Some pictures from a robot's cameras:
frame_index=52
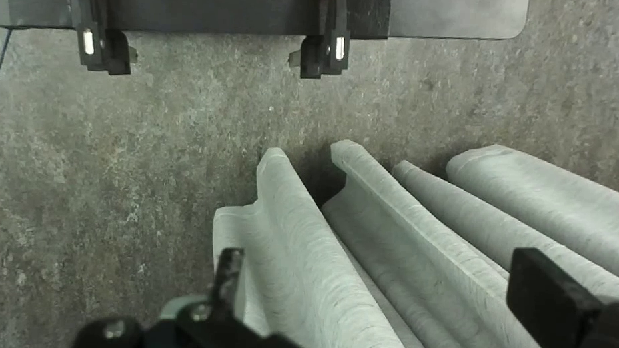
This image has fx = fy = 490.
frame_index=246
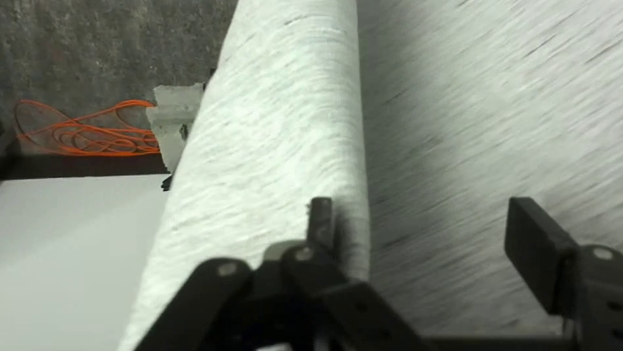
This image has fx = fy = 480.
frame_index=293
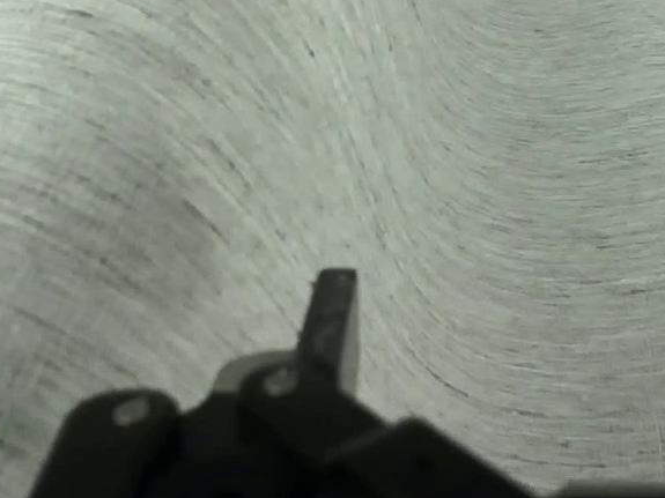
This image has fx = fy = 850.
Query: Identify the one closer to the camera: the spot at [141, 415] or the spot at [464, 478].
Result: the spot at [464, 478]
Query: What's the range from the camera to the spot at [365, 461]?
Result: 0.09 meters, roughly.
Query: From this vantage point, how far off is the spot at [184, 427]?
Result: Depth: 0.12 meters.
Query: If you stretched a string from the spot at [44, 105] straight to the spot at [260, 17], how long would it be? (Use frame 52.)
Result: Roughly 1.09 meters.
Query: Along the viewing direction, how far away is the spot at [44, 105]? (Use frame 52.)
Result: It's roughly 1.28 meters from the lens.
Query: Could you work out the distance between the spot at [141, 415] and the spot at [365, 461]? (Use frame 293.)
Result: Estimated: 0.03 meters.
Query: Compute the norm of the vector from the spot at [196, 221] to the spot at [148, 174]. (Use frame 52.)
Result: Estimated: 0.20 meters.
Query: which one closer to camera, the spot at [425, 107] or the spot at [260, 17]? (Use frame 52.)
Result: The spot at [260, 17], by the look of it.
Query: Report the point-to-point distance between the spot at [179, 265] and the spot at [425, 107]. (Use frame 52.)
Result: ~0.88 meters
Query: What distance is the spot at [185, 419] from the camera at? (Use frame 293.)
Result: The depth is 0.12 meters.
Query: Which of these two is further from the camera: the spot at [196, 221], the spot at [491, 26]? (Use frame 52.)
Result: The spot at [196, 221] is further away.
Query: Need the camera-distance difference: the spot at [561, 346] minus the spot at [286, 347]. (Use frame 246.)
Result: About -0.04 meters.
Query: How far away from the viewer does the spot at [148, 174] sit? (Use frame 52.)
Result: About 1.38 meters from the camera.
